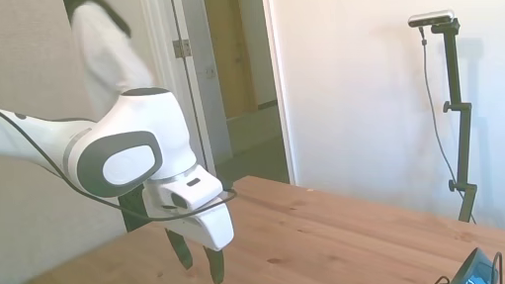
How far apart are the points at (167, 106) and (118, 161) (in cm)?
10.8
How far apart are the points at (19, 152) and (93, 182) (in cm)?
12.4
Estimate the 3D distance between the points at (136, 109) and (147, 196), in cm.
20.5
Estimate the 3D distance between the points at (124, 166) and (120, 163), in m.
0.007
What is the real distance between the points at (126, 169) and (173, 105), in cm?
11.7
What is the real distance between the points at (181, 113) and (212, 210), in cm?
15.6
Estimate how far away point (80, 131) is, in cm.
55.1
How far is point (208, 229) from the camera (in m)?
0.59
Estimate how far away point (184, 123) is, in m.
0.60
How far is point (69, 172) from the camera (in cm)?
53.0
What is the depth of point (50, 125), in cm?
56.5
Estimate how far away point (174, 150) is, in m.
0.59
